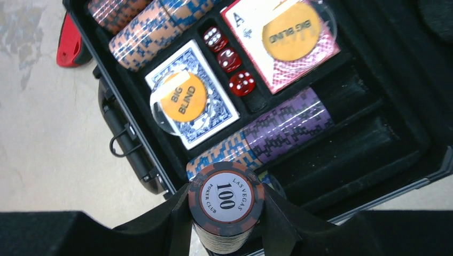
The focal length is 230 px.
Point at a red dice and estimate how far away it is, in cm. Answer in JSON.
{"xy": [242, 82], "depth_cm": 21.2}
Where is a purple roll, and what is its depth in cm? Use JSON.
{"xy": [297, 120], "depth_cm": 18.6}
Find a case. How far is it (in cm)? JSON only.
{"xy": [381, 154], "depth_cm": 19.6}
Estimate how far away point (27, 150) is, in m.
0.341
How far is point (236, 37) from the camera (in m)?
0.211
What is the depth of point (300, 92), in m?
0.194
